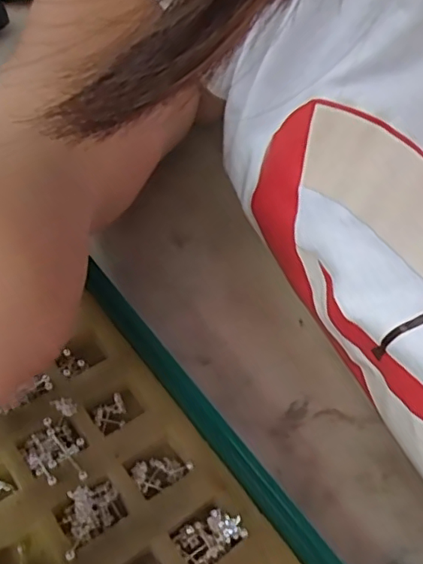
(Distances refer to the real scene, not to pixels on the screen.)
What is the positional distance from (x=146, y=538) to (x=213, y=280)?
11.4 centimetres

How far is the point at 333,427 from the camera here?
0.221 meters

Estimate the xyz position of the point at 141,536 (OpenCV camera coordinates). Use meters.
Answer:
(-0.021, 0.075, 0.165)

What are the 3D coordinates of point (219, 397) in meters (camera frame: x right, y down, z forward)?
(0.003, 0.046, 0.223)

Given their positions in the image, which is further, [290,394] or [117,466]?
[290,394]

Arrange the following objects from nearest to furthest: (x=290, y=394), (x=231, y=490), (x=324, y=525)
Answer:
(x=231, y=490), (x=324, y=525), (x=290, y=394)

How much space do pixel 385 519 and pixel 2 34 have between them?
1.243ft

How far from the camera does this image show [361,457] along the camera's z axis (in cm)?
21.5

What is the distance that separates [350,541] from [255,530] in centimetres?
4.5

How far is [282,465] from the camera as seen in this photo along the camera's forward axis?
20.8cm

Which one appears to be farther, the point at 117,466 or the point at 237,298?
the point at 237,298

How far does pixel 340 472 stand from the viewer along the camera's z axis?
20.9 cm

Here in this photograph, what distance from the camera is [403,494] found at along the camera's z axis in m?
0.209

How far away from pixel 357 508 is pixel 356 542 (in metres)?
0.012

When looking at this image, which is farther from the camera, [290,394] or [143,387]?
[290,394]

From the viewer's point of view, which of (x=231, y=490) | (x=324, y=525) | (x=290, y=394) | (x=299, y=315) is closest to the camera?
(x=231, y=490)

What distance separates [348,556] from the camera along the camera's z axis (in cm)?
19.1

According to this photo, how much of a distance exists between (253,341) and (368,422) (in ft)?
0.181

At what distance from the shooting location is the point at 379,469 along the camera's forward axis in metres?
0.213

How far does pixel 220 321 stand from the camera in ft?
0.796

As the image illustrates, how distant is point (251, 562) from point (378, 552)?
0.055 m

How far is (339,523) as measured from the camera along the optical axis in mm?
197

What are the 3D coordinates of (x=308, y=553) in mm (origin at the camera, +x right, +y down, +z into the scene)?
(28, 79, 166)
